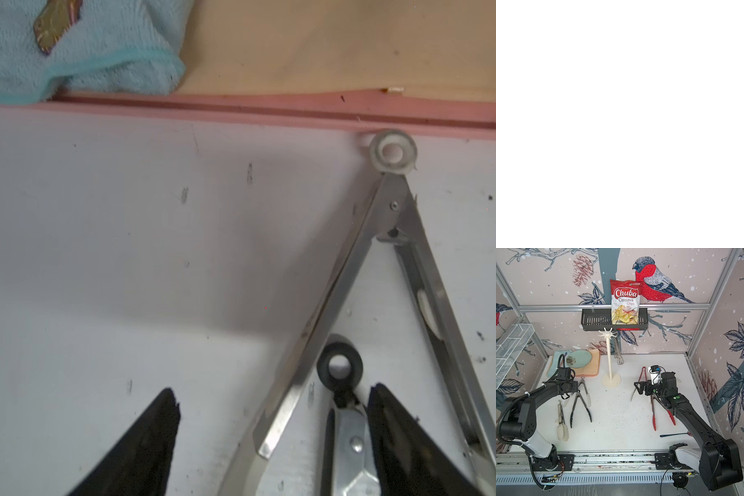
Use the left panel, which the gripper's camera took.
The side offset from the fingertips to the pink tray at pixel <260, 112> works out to 0.5 cm left.
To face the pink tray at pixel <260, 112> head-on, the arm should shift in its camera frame up.
